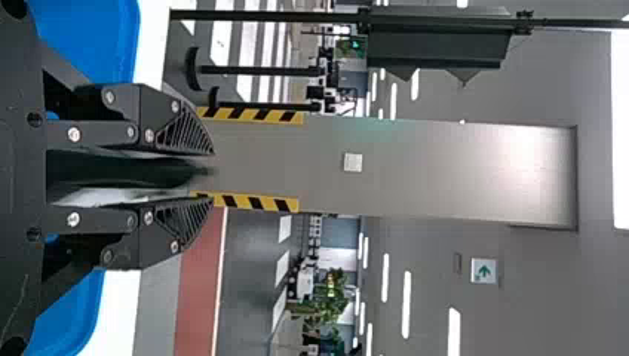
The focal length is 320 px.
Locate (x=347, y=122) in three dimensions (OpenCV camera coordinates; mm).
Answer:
(231, -383, 2260)

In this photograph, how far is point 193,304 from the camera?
2.63 m

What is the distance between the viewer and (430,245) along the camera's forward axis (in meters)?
5.13

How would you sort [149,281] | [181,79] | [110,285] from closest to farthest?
[110,285], [149,281], [181,79]

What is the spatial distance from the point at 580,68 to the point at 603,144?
1.946 ft

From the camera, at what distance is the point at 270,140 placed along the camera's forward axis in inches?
89.50

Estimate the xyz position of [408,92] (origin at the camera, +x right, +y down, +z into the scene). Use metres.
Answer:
(2.051, -1.844, 7.014)

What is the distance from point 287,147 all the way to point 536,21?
5.075 feet

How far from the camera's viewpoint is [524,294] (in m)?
2.62

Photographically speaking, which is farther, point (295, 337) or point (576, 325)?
point (295, 337)

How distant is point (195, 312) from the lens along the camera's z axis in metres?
2.66

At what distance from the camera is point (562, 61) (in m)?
2.36

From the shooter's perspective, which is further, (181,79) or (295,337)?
(295,337)

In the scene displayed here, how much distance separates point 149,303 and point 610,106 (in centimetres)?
299.3

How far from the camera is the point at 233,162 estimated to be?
2.27 meters

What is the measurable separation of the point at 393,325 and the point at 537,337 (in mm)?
5064

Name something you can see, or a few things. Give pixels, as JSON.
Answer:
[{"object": "dark packet", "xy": [117, 169]}]

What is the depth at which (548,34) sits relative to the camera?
2555 mm
